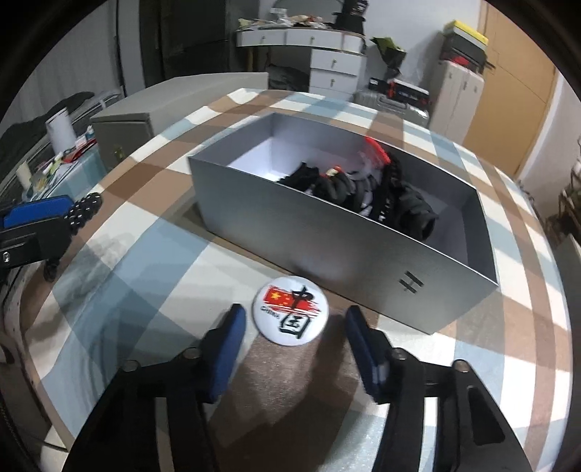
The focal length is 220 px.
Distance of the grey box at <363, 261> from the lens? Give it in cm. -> 10.6
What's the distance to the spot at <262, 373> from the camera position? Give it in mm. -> 105
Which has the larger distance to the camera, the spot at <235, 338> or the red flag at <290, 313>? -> red flag at <290, 313>
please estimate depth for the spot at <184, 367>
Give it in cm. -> 6.4
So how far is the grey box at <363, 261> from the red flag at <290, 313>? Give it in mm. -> 49
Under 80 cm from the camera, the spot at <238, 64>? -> nope
